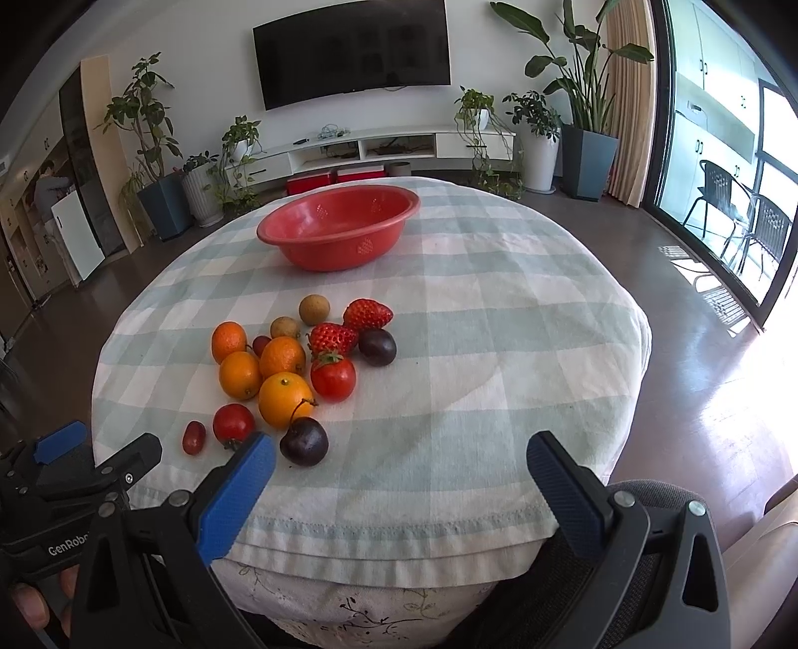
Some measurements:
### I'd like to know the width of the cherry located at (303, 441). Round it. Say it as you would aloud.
Three centimetres

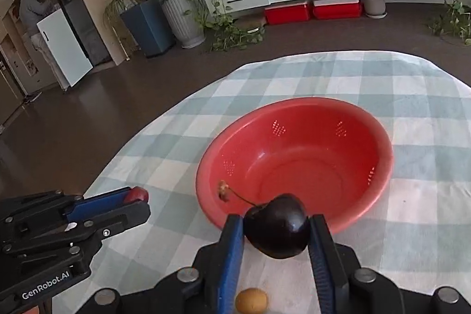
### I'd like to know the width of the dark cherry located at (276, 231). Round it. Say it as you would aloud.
Three centimetres

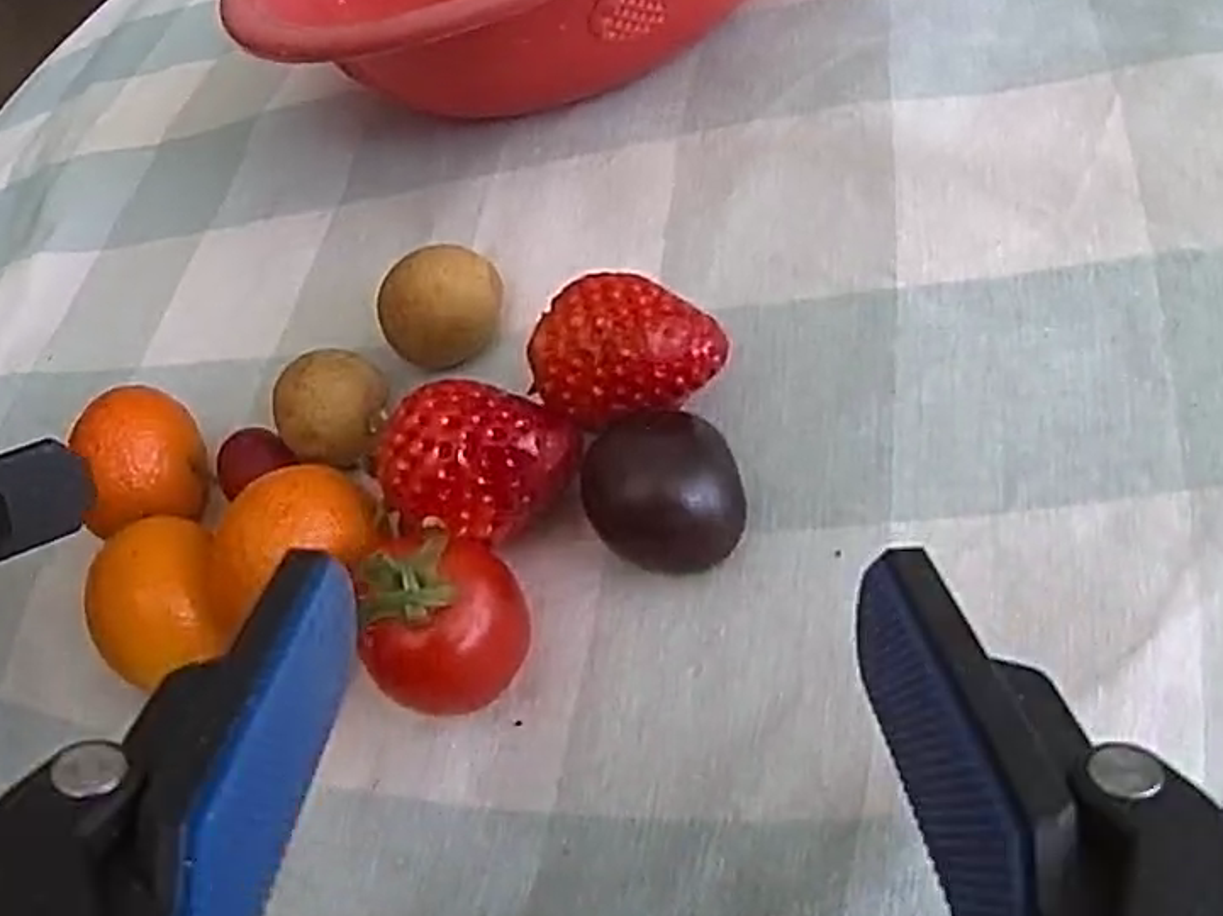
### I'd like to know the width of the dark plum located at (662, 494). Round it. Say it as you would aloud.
Three centimetres

